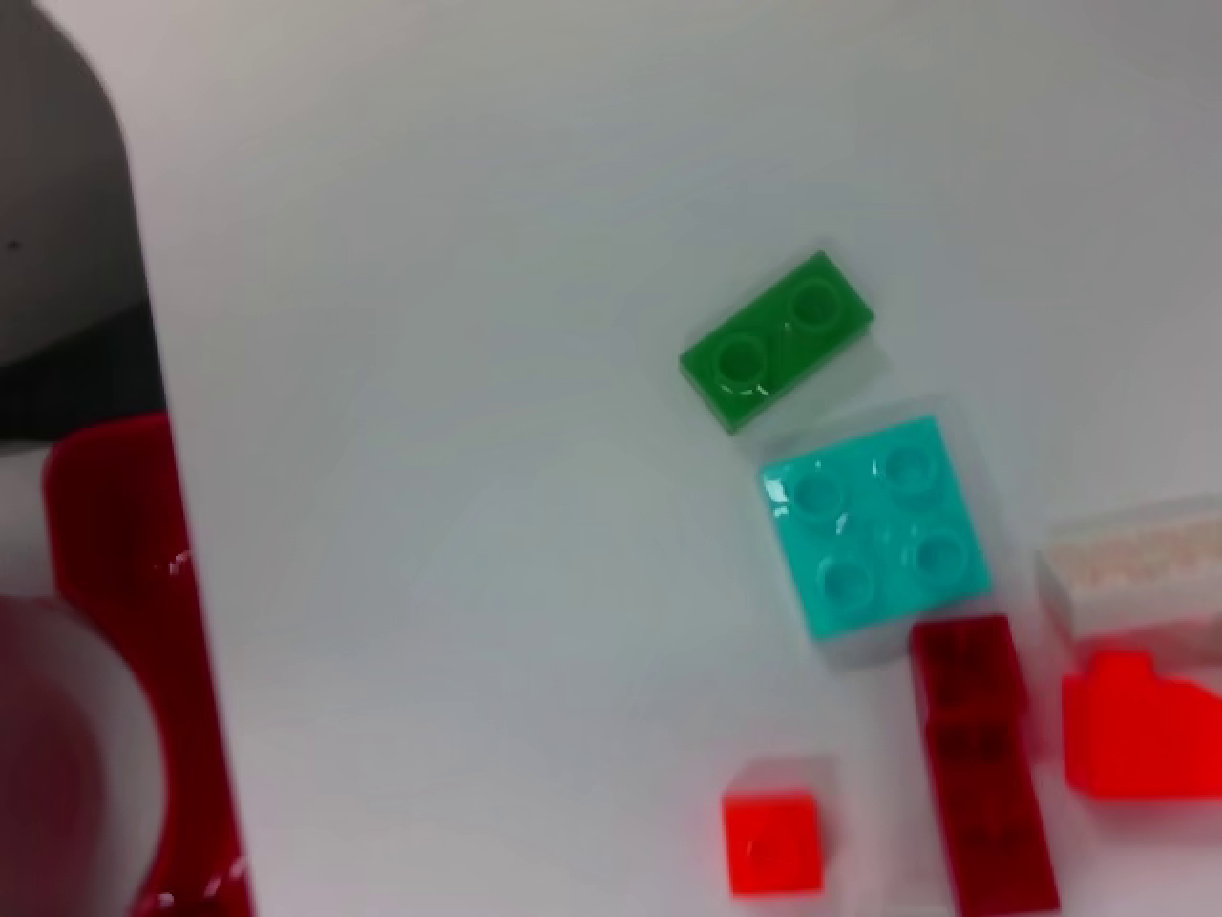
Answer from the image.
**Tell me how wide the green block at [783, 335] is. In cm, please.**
roughly 1.5 cm

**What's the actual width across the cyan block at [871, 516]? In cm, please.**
roughly 3.1 cm

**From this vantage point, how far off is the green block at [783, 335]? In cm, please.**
roughly 20.1 cm

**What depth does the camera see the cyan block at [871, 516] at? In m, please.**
roughly 0.196 m

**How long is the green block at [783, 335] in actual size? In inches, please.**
roughly 1.2 in

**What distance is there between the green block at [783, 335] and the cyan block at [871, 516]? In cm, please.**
roughly 3.5 cm

